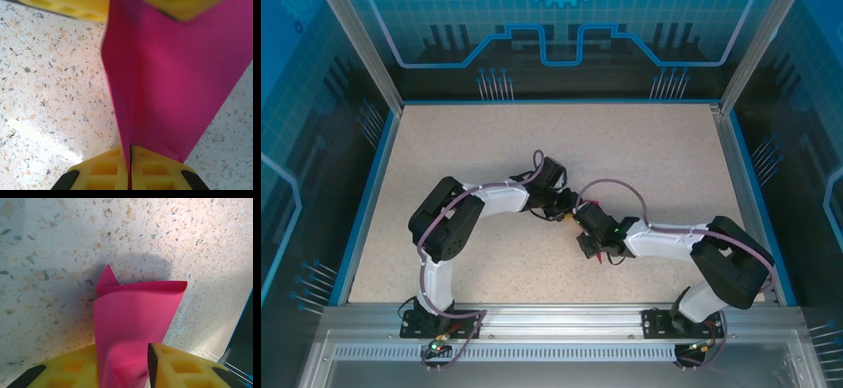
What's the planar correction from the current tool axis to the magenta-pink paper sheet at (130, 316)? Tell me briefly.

Move the gripper 0.001 meters right and 0.018 meters up.

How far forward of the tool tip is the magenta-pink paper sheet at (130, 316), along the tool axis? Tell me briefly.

Still 0.008 meters.

